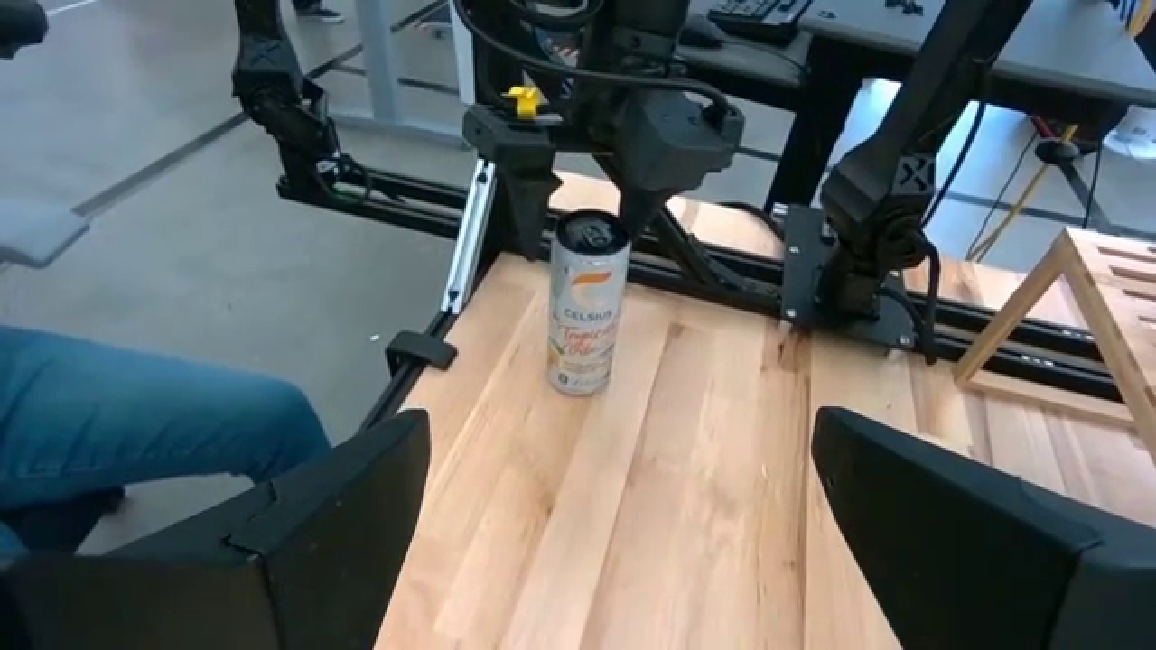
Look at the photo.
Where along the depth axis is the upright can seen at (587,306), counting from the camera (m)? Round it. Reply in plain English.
The upright can seen at (587,306) is at a depth of 0.43 meters.
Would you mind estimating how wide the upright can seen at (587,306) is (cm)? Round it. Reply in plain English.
The width across the upright can seen at (587,306) works out to 6 centimeters.
